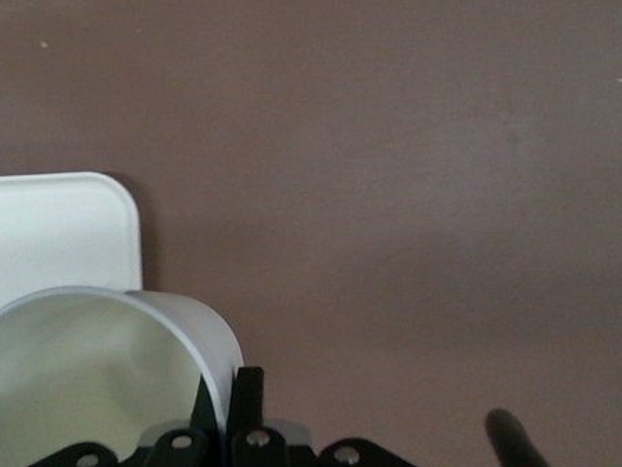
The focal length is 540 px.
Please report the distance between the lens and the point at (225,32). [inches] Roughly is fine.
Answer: Roughly 14 in.
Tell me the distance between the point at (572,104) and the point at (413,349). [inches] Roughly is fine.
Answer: Close to 7 in.
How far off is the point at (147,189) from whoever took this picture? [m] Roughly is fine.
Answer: It's roughly 0.35 m from the lens.
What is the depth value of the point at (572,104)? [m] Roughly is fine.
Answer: Roughly 0.36 m.
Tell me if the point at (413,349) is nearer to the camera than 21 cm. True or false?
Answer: False.
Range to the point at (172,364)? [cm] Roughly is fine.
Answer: It's about 21 cm away.
